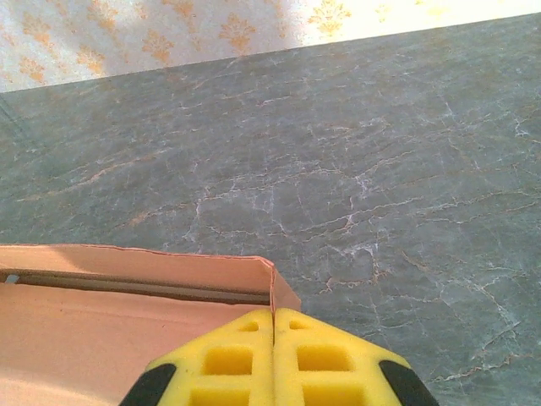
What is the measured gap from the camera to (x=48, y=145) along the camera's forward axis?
46.6 centimetres

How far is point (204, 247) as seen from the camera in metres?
0.270

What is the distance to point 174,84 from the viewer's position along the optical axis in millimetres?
516

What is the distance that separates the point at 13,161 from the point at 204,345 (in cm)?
52.8

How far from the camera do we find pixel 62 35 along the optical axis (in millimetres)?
568

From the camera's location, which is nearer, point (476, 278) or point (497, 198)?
point (476, 278)

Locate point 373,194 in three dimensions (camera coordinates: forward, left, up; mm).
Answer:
(269, -81, 5)

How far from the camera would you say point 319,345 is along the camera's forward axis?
2.79 inches

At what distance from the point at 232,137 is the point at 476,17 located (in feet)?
1.191

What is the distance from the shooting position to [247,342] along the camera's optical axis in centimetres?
7.2

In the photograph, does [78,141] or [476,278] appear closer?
[476,278]

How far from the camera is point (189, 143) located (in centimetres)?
38.5

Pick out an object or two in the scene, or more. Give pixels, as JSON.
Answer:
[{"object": "paper box", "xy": [118, 337]}]

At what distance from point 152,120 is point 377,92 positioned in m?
0.292

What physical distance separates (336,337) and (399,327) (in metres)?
0.142

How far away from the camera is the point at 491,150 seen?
273 mm

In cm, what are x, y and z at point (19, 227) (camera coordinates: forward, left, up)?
(34.6, 27.0, -2.9)

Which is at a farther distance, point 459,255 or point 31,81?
point 31,81
